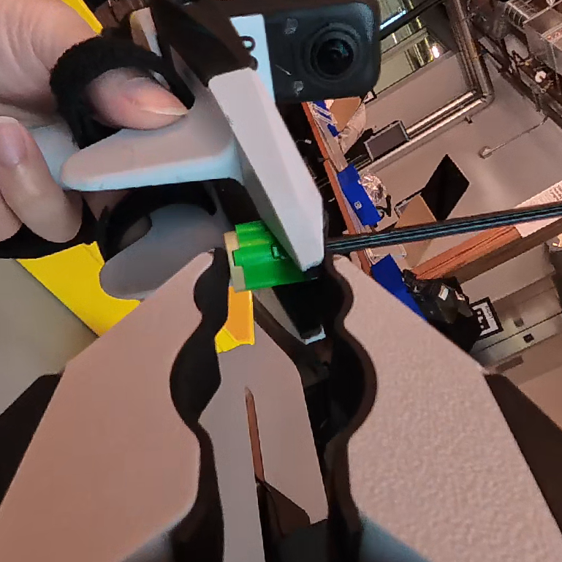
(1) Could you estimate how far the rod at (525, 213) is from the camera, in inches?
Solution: 9.9 in
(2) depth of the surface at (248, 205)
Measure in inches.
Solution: 7.4 in
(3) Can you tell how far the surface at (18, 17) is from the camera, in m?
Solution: 0.191 m
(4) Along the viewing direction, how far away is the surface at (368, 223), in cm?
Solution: 319.6 cm
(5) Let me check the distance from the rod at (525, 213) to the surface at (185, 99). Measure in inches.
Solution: 6.1 in
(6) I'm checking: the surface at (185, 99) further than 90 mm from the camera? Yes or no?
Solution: Yes
